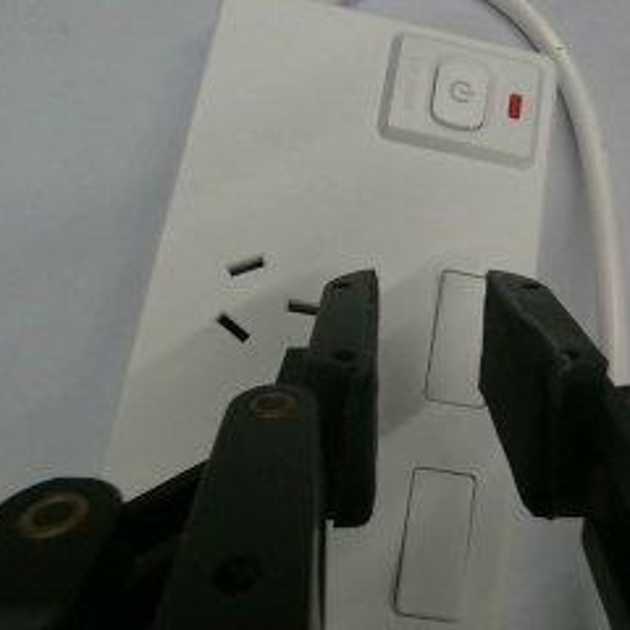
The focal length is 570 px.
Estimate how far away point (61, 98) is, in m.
0.153
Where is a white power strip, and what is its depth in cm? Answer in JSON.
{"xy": [363, 158], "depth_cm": 13.4}
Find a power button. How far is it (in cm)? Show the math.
Position in the image: (460, 87)
Endpoints: (433, 89), (487, 98)
Span in the image = √((487 − 433)² + (98 − 89)²) = 55 px
True span ≈ 1.4 cm
Distance from the camera = focal length × true span / span in the image = 570 × 1.4 / 55 = 14.5 cm
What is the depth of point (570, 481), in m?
0.079
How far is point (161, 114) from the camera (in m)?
0.156
